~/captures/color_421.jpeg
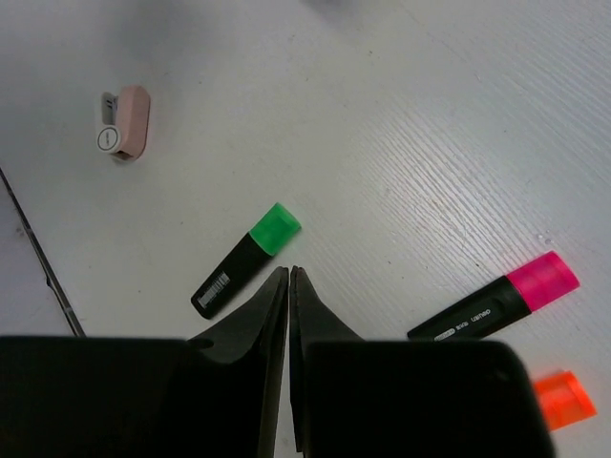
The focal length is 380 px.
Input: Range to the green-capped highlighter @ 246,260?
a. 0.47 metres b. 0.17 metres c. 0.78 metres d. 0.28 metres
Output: d.
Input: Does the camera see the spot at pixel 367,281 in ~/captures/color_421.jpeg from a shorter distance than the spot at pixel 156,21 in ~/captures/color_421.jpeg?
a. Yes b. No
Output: a.
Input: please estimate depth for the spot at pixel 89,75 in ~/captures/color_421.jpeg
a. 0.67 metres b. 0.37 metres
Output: b.
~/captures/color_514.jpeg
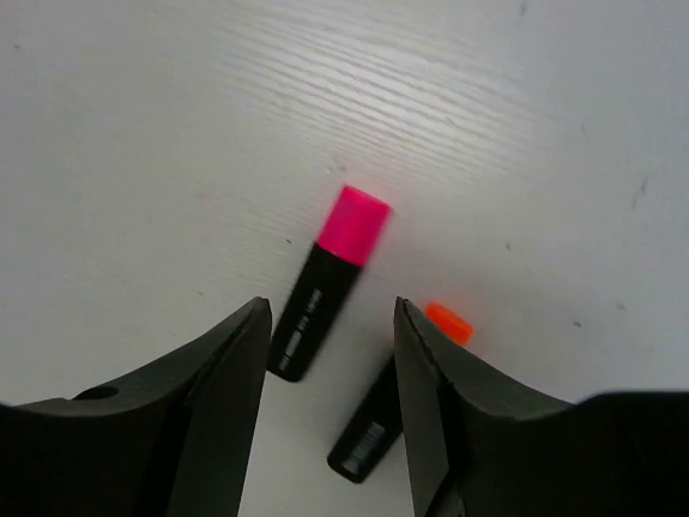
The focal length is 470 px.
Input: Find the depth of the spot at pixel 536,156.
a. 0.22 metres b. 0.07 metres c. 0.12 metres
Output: a.
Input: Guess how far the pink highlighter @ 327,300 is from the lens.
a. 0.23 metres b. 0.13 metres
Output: a.
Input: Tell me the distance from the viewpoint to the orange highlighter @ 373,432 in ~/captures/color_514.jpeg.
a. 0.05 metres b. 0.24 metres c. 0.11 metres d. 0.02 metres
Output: b.
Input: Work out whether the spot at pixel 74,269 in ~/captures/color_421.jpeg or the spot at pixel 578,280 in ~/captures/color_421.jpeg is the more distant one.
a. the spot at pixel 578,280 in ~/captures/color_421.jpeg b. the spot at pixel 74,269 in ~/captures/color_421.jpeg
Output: b.
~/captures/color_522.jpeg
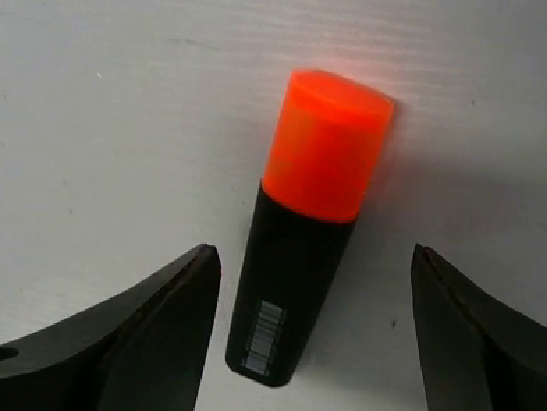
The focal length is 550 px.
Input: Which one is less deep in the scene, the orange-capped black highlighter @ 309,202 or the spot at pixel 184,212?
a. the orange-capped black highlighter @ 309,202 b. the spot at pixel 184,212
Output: a.
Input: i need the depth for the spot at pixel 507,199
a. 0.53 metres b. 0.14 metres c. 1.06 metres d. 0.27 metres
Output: b.
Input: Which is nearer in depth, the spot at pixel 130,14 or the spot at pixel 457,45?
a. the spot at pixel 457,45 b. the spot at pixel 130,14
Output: a.
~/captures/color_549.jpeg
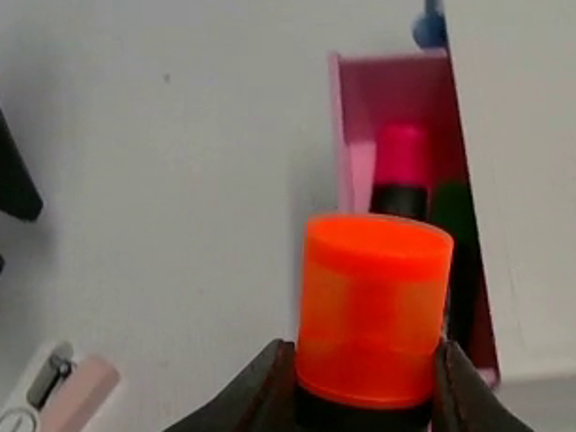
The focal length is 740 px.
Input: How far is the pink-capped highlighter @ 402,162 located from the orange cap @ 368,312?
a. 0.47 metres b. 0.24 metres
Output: b.
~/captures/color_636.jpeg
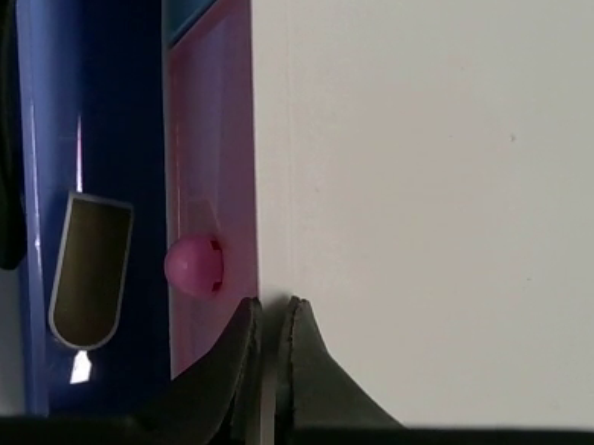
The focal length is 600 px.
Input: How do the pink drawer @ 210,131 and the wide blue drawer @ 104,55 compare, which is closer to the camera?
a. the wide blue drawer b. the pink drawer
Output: b.
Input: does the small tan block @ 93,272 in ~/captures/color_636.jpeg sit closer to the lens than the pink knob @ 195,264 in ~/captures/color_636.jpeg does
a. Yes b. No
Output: b.
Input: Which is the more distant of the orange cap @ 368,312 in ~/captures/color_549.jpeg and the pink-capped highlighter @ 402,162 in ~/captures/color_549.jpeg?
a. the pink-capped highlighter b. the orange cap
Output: a.
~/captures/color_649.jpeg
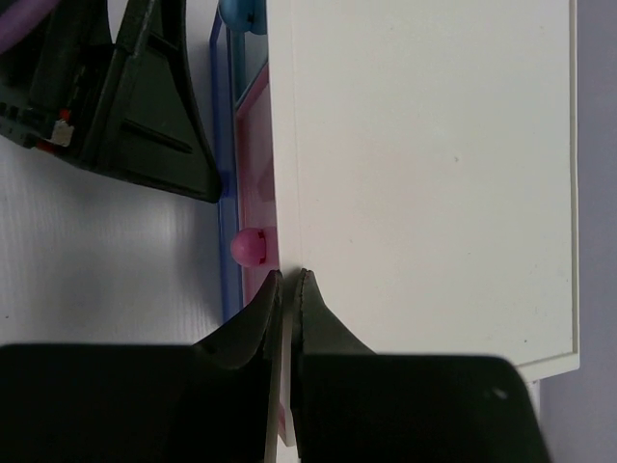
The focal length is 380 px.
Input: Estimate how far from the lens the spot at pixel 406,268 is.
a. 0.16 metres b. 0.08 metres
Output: a.
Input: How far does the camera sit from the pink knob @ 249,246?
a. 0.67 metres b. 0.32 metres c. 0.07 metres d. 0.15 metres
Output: d.
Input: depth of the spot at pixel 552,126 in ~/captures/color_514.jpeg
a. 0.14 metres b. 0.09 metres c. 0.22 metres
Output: c.
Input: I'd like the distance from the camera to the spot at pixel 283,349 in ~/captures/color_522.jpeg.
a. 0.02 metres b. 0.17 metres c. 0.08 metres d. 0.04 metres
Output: b.
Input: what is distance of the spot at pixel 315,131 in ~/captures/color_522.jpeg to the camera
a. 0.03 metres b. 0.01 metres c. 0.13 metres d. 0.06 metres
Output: c.
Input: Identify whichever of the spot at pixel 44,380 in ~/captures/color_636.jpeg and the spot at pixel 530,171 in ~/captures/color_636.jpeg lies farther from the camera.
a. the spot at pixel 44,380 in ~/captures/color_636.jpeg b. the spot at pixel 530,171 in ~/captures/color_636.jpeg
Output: a.
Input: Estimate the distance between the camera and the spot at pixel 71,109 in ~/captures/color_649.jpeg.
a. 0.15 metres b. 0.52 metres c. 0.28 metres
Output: a.
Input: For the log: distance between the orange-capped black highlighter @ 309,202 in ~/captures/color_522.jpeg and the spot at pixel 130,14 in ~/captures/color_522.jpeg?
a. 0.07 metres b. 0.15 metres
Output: a.
